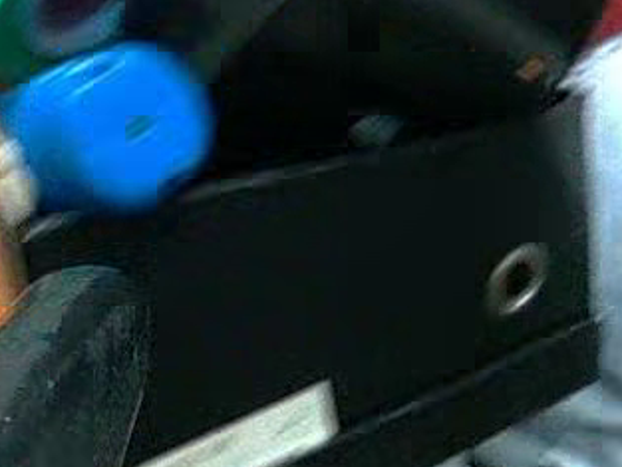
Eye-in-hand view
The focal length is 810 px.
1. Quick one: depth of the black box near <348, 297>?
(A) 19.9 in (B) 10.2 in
(B)
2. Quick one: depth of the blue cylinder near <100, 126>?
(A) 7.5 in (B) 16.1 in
(A)
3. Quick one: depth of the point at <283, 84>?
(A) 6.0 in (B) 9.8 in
(B)
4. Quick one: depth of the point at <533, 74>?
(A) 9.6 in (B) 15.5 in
(A)
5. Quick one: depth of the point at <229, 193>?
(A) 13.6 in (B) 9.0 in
(B)
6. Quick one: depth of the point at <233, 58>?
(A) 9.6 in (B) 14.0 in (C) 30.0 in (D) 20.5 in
(A)
